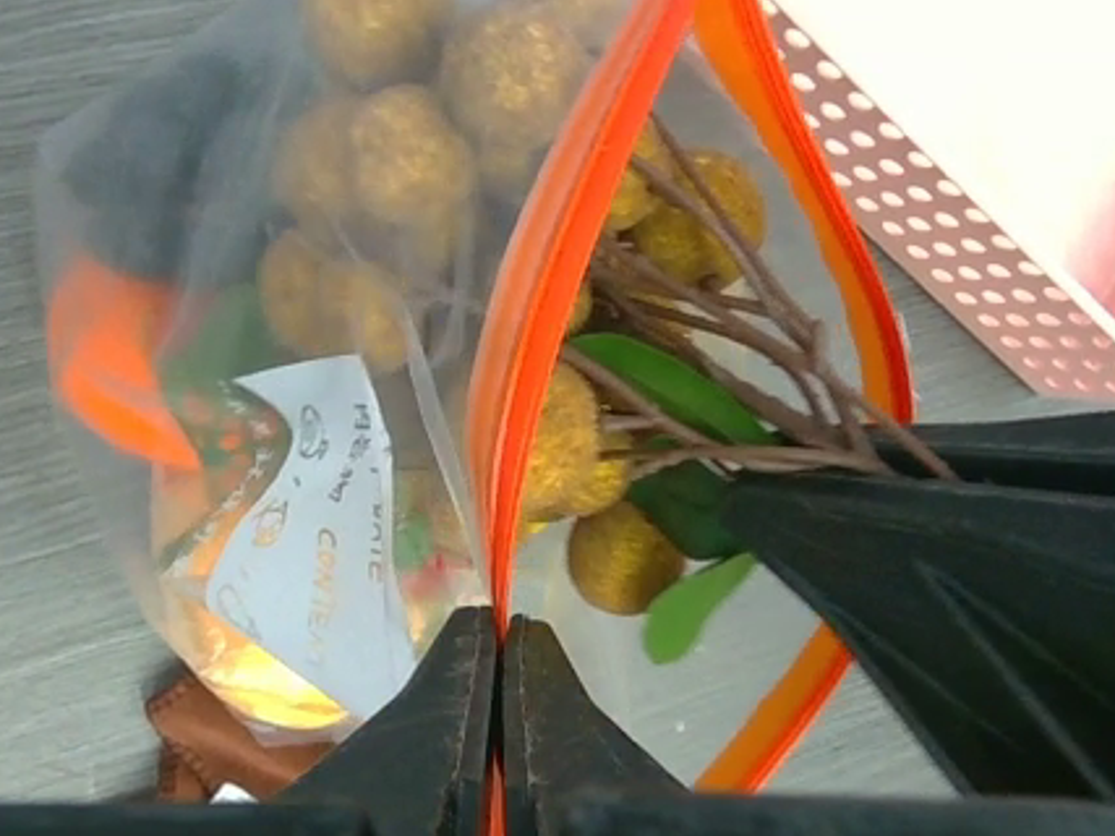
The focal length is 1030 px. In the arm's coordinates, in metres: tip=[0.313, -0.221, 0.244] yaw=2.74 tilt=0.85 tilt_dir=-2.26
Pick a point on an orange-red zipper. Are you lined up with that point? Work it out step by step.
Orange-red zipper: at (544, 275)
Spot straight below the gripper: (300, 515)
Gap right in the picture ≈ 0.000 m
Gap up in the picture ≈ 0.048 m
Picture right, in the arm's axes = (cos(yaw), sin(yaw)) = (cos(2.74), sin(2.74)) = (-0.920, 0.391)
Picture up, in the arm's axes = (-sin(yaw), cos(yaw)) = (-0.391, -0.920)
Move = gap right · picture right + gap up · picture up = 0.000 · (-0.920, 0.391) + 0.048 · (-0.391, -0.920) = (-0.019, -0.044) m
Goal = tip + move = (0.313, -0.221) + (-0.019, -0.044) = (0.294, -0.265) m
Length of the move = √((-0.019)² + (-0.044)²) = 0.048 m
Lined up (within 0.02 m)? 0.048 ≥ 0.02, so no
